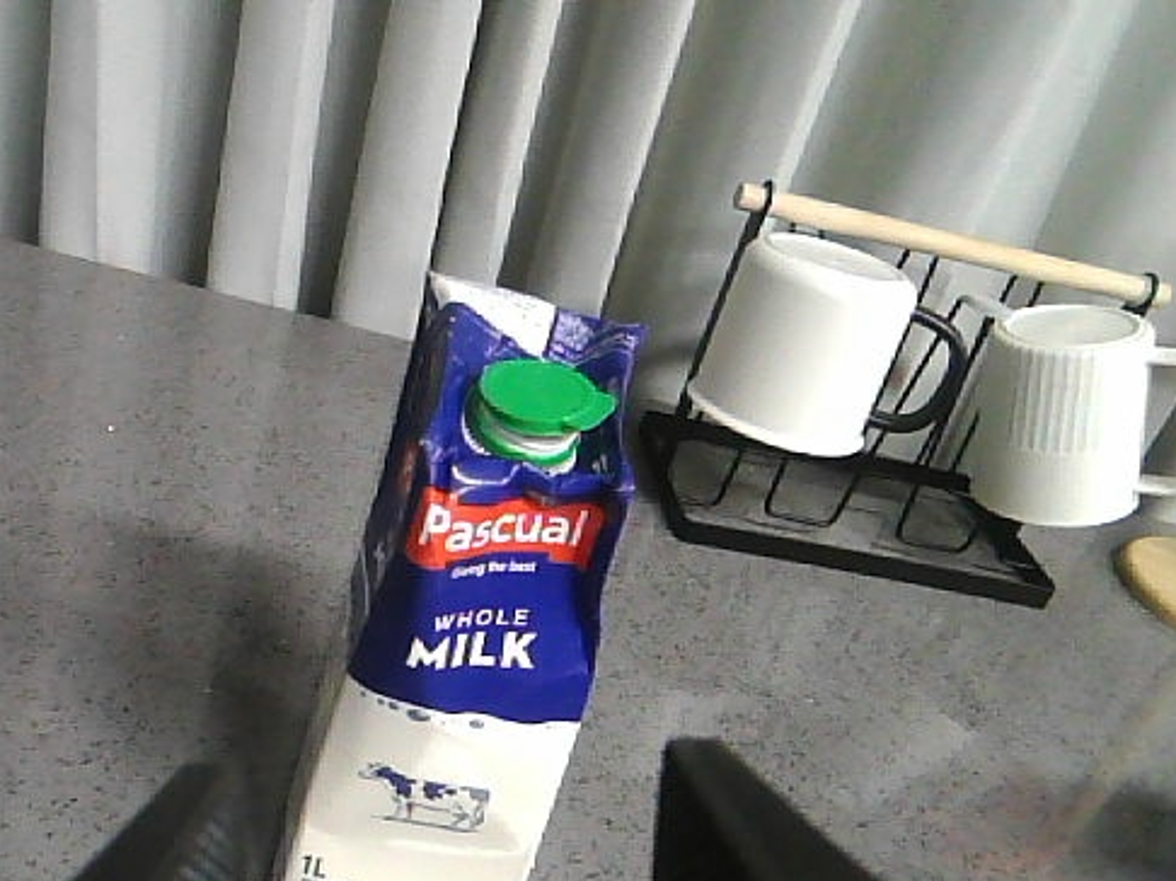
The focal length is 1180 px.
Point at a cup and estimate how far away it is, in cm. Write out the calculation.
Location: (814, 320)
Endpoints: (722, 310), (951, 403)
Apparent size = √((951 - 722)² + (403 - 310)²) = 247 px
Physical size ≈ 12.8 cm
Depth = focal length × physical size / apparent size = 1180 × 12.8 / 247 = 61.1 cm
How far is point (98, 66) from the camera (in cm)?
69.1
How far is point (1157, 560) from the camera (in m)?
0.760
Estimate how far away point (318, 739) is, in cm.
34.8
